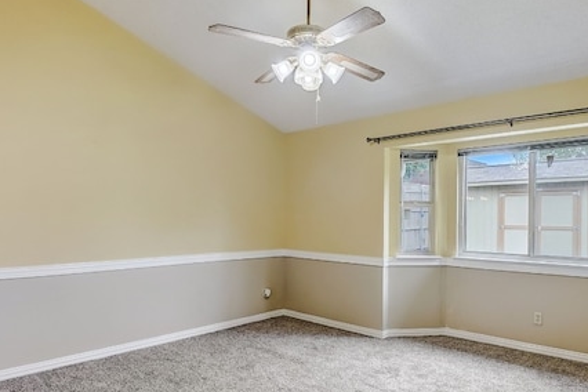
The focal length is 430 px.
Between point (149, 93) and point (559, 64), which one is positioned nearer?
point (559, 64)

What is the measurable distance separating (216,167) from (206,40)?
1343mm

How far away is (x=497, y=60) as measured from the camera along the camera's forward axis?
329cm

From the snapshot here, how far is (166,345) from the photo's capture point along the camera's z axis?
4.29 metres

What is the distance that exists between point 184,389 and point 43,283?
153 cm

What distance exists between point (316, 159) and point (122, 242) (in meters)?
2.27

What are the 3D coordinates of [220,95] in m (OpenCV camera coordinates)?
(-0.78, -1.09, 4.93)

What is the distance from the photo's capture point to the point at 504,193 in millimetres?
4186

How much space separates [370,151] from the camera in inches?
182

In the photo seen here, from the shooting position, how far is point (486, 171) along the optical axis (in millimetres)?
4319

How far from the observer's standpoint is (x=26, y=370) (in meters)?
3.64

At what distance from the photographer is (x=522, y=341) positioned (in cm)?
378

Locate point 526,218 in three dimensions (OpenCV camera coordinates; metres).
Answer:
(2.31, 0.22, 4.02)

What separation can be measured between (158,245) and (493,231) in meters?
3.40

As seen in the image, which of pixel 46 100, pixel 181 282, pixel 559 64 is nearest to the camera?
pixel 559 64

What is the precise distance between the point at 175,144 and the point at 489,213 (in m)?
3.30

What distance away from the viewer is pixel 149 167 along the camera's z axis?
4388 mm

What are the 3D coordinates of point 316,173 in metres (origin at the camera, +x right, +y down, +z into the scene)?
(0.29, -0.27, 5.18)

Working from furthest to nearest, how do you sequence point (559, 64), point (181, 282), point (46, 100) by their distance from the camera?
1. point (181, 282)
2. point (46, 100)
3. point (559, 64)

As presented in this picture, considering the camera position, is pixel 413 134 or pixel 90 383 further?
pixel 413 134

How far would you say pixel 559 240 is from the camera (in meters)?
3.77

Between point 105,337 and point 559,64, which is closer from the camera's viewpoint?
point 559,64

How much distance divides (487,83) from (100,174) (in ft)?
11.5
